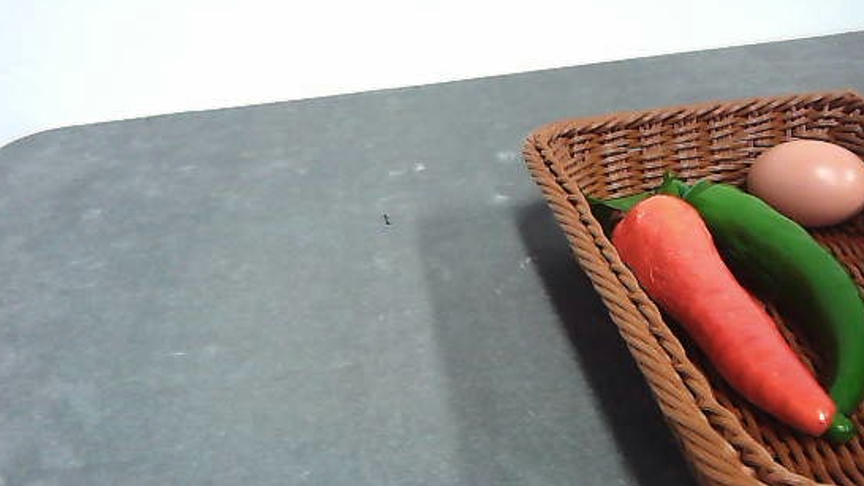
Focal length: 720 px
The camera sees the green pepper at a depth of 13 inches.
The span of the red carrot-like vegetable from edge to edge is 1 inch.
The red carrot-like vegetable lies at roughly 13 inches from the camera.
